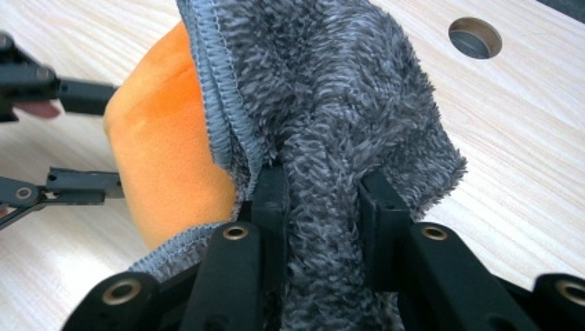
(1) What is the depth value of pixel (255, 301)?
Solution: 5.0 centimeters
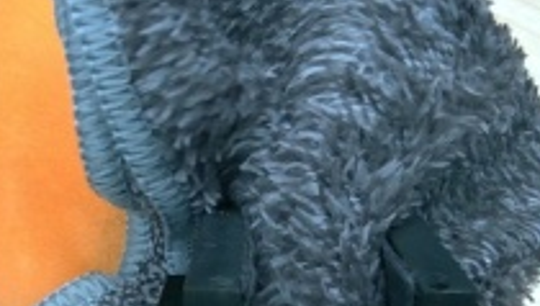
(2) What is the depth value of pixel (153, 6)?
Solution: 8.6 centimeters
